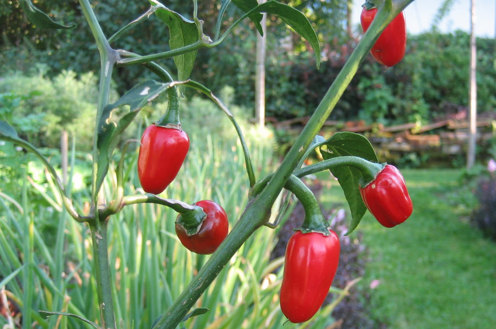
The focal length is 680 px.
The vector from the surface at column 311, row 216 to the ripe red chili pepper seen at column 308, row 274 has a length of 31 millimeters.
Between the green leaf seen at column 122, row 124 and the small round red pepper seen at column 388, row 197, the one closer to the camera is the green leaf.
The straight-line distance between the green leaf seen at column 122, row 124 and the pepper stem seen at column 308, row 207 is 115 millimeters.
A string stretched from the surface at column 378, row 179 to the small round red pepper seen at column 388, row 197 would measure 11 millimeters.
The pepper stem seen at column 308, row 207 lies at roughly 374 millimeters from the camera.
